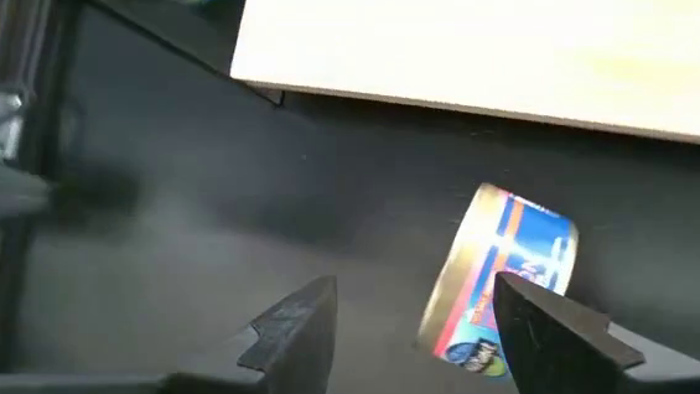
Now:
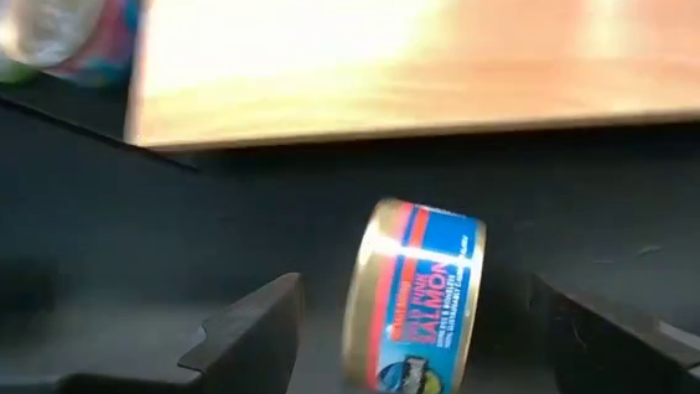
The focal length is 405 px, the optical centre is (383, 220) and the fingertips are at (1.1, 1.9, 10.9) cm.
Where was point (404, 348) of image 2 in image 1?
[479, 332]
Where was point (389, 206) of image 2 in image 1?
[487, 193]
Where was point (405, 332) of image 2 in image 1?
[484, 318]
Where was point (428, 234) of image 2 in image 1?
[522, 229]
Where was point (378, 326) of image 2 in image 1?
[460, 307]
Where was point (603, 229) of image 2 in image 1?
[688, 249]
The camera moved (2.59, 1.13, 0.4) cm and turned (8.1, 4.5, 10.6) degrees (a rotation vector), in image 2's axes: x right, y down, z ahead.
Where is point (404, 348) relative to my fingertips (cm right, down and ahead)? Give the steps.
Same point in image 1: (479, 332)
Lens distortion: small
With the camera's turn undone = (479, 332) rotated by (-8.1, -4.5, -10.6) degrees = (475, 376)
Parallax in x = 475 − 404 = 71 px
Pixels from centre = 475 − 383 = 92 px
Depth = (focal length × move right − pixels from centre × move ahead) ÷ parallax = (405 × 2.59 − 92 × 0.4) ÷ 71 = (1048.95 − 36.8) ÷ 71 = 1012.15 ÷ 71 = 14.3 cm
Right of the camera = (x − centre x) × depth ÷ focal length = (404 − 383) × 14.3 ÷ 405 = 0.7 cm
Down from the camera = (y − centre y) × depth ÷ focal length = (348 − 220) × 14.3 ÷ 405 = 4.5 cm
From the fingertips = (right, down, depth) − fingertips = (0.7, 4.5, 14.3) − (1.1, 1.9, 10.9) = (-0.4, 2.6, 3.4) cm
Between the fingers? no
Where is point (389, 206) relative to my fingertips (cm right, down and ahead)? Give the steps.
Same point in image 1: (487, 193)
Lens distortion: small
With the camera's turn undone = (487, 193) rotated by (-8.1, -4.5, -10.6) degrees = (452, 235)
Parallax in x = 452 − 389 = 63 px
Pixels from centre = 452 − 383 = 69 px
Depth = (focal length × move right − pixels from centre × move ahead) ÷ parallax = (405 × 2.59 − 69 × 0.4) ÷ 63 = (1048.95 − 27.6) ÷ 63 = 1021.35 ÷ 63 = 16.2 cm
Right of the camera = (x − centre x) × depth ÷ focal length = (389 − 383) × 16.2 ÷ 405 = 0.2 cm
Down from the camera = (y − centre y) × depth ÷ focal length = (206 − 220) × 16.2 ÷ 405 = -0.6 cm
From the fingertips = (right, down, depth) − fingertips = (0.2, -0.6, 16.2) − (1.1, 1.9, 10.9) = (-0.9, -2.5, 5.3) cm
Between the fingers? no
